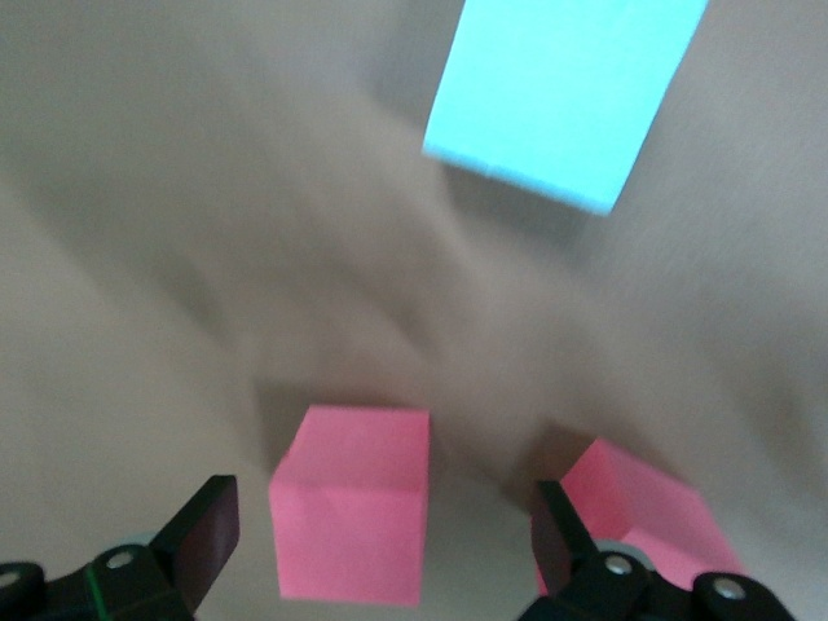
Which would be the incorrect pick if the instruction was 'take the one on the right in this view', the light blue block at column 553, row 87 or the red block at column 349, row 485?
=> the red block
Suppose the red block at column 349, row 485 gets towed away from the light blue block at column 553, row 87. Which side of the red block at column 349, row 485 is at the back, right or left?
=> right
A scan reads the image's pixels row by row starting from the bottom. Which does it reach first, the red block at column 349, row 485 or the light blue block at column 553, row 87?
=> the red block
